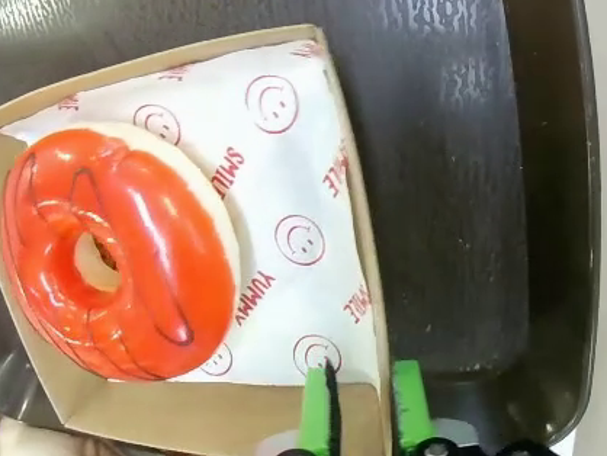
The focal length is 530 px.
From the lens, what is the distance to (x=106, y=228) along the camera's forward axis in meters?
0.15

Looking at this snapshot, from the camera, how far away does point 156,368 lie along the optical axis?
16.3cm

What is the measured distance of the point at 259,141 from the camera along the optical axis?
0.16 m

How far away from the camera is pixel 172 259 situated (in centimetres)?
14.7

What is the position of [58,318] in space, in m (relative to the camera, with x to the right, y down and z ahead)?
(-0.085, 0.031, 0.167)

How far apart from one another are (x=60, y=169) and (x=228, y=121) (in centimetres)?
5.6

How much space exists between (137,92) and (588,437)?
0.46 m

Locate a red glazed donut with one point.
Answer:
(121, 254)

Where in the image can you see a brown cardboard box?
(331,151)

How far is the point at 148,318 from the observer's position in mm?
154

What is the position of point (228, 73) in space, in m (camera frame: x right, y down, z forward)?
(-0.023, -0.047, 0.154)

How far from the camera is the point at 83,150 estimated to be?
0.15 metres

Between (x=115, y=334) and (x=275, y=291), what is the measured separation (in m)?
0.06

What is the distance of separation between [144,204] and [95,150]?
25 mm

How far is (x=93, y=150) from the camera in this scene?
150 mm

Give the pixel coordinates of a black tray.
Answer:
[462,108]

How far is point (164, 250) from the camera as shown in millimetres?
146
